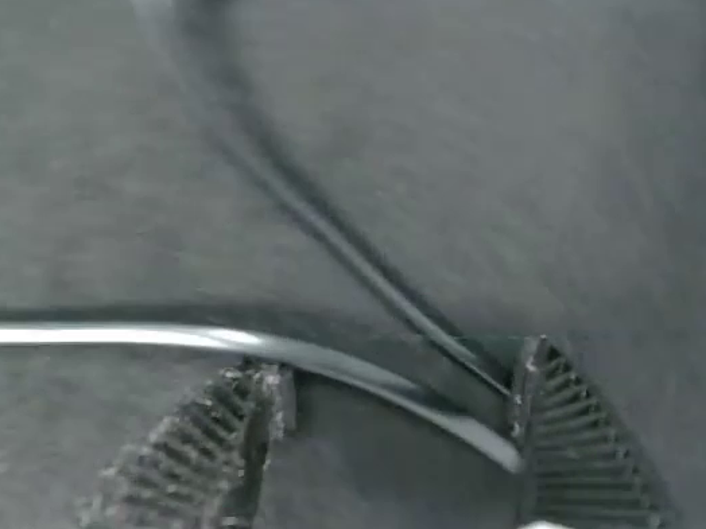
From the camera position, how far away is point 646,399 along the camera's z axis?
13.3 centimetres

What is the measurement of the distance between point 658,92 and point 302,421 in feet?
0.317

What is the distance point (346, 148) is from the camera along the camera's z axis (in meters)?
0.118

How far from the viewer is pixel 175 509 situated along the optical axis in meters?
0.084

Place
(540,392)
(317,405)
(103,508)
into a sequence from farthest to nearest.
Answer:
(317,405), (540,392), (103,508)

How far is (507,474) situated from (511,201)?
2.32 inches

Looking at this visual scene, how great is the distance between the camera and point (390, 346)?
0.125 meters

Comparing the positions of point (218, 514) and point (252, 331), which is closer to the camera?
point (218, 514)

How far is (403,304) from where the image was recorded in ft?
0.406

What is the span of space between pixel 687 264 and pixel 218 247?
0.095 m

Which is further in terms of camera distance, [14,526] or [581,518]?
[14,526]

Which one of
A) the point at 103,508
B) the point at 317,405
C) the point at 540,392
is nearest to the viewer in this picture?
the point at 103,508

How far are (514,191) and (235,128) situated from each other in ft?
0.183

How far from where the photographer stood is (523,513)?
0.275ft

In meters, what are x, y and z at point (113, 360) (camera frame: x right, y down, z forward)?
(-0.049, 0.020, 0.124)

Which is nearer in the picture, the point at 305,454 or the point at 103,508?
the point at 103,508

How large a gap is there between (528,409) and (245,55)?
3.20 inches

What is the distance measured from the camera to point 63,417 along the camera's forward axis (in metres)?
0.126

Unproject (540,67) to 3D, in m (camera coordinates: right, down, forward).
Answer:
(0.035, -0.037, 0.117)

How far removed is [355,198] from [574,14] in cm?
5.3

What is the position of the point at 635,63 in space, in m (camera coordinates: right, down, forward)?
(0.053, -0.038, 0.118)

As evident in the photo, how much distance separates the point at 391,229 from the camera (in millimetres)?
122

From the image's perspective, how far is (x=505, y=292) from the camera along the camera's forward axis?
126 millimetres
